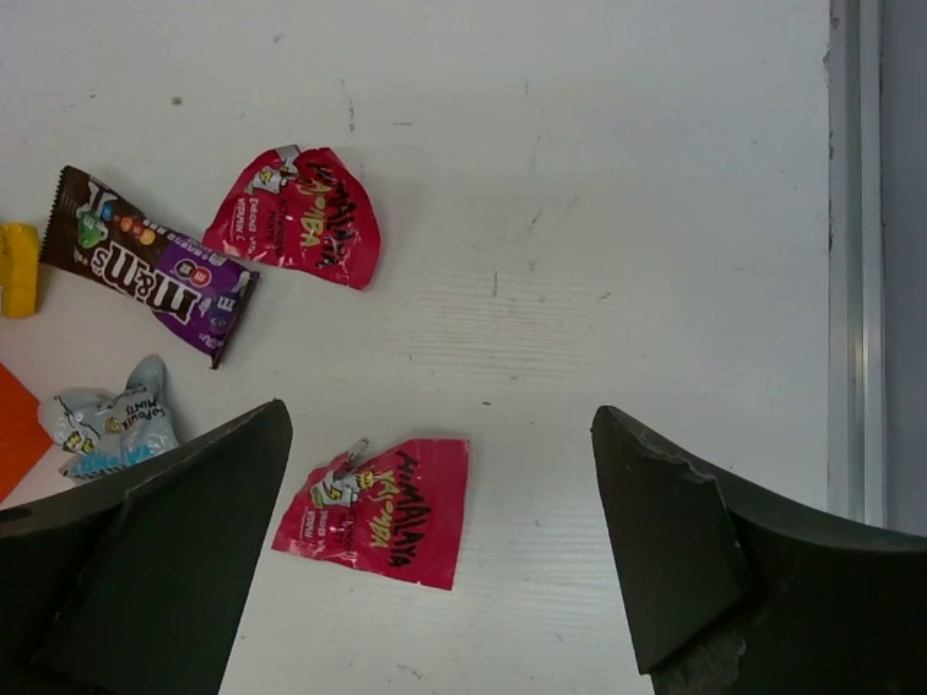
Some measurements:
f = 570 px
Does reaching the yellow packet at (18,238) mean moving the hand left or right?
Answer:
Going by the photo, left.
Does reaching the dark candy packet at (102,239) mean moving the hand left or right?
Answer:
Going by the photo, left.
What is the distance between the camera and the yellow packet at (18,238)? Roughly is fine.
Answer:
About 32 cm.
How far does the TCP still need to travel forward to reach the level of the dark candy packet at (102,239)? Roughly is fine.
Answer:
Looks like 18 cm.
